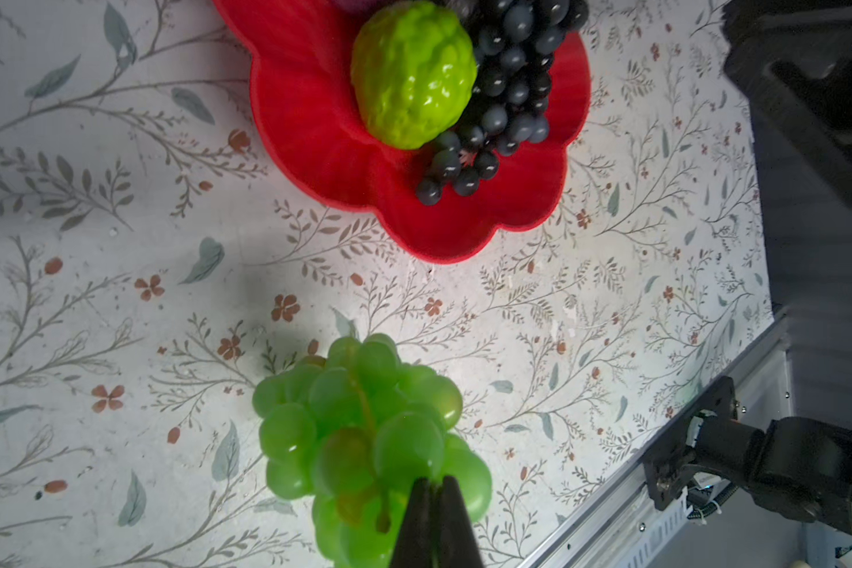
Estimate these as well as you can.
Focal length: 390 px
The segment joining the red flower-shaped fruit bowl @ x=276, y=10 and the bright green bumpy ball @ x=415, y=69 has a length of 9 centimetres.
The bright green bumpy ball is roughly 7 centimetres across.
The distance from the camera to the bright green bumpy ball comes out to 20 centimetres.
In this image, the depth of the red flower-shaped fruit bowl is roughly 21 centimetres.
